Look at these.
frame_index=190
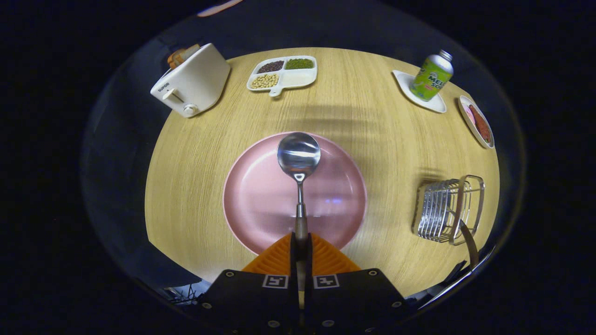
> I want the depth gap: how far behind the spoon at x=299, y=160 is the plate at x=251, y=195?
8.1 centimetres
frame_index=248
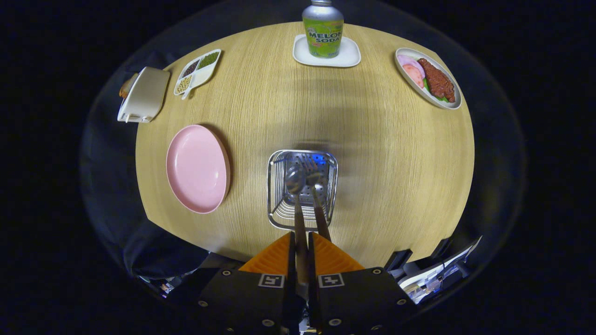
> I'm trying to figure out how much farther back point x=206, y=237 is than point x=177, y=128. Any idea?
5.3 centimetres
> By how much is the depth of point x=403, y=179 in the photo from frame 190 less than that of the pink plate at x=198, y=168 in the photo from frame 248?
7.5 centimetres
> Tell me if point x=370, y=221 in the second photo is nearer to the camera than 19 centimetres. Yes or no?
no
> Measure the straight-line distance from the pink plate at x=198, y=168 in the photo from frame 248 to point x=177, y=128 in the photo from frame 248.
15.1 centimetres
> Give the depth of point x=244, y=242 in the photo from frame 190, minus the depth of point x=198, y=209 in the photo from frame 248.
-9.1 centimetres
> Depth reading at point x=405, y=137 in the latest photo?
22.3 centimetres
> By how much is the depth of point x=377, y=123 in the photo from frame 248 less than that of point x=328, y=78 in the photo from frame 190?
4.3 centimetres
